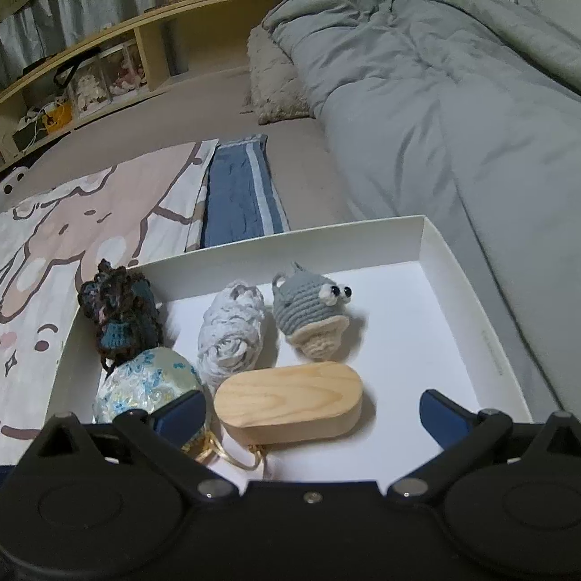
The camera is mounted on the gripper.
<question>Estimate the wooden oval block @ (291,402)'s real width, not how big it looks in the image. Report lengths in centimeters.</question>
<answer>Best guess: 4.7 centimeters.</answer>
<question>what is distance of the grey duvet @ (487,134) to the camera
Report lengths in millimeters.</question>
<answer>The camera is 233 millimeters from the grey duvet @ (487,134).</answer>
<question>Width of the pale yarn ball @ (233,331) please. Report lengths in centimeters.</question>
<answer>4.6 centimeters or so.</answer>
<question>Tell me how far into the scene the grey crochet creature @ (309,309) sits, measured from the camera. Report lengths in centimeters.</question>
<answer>I'd say 21.7 centimeters.</answer>
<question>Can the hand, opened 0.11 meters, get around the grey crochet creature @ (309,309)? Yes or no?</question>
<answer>yes</answer>
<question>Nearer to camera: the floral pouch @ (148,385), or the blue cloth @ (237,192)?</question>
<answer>The floral pouch sits closer.</answer>
